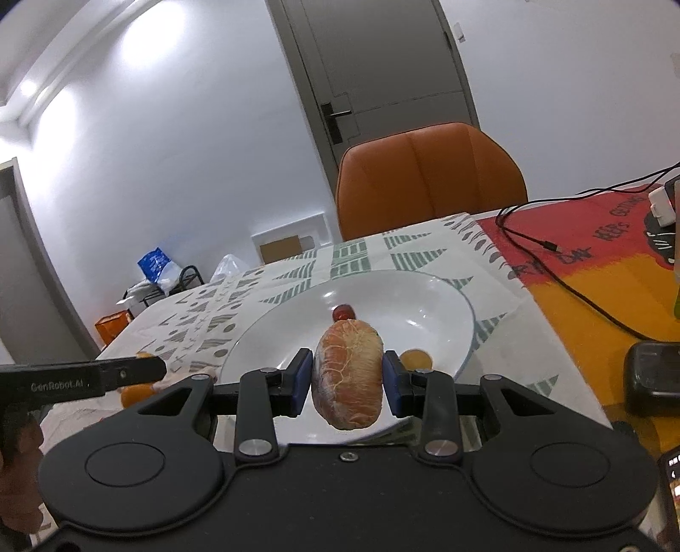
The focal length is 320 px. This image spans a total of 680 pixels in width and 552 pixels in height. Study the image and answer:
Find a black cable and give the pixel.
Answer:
(582, 297)

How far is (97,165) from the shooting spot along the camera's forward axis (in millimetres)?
1595

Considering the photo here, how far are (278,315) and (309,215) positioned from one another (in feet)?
4.922

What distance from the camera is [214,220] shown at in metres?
1.785

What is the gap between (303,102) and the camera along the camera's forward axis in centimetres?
148.3

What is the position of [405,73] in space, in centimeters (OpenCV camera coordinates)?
(29.1, -108.5, 139.0)

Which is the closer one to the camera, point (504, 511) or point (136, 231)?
point (504, 511)

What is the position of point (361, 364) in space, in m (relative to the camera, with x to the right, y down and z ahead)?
(0.005, 0.032, 0.119)

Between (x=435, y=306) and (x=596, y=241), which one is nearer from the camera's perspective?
(x=435, y=306)

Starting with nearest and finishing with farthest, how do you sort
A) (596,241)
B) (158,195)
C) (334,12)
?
(596,241) < (334,12) < (158,195)

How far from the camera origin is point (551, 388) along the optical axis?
0.167m

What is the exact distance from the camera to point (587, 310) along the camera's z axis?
0.734ft

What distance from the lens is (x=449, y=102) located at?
1.441 meters

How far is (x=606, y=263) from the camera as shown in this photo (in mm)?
268

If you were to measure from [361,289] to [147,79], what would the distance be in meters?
2.072

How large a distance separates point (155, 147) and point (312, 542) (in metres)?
2.136

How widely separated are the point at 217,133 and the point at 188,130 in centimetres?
20.0

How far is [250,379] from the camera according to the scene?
87mm
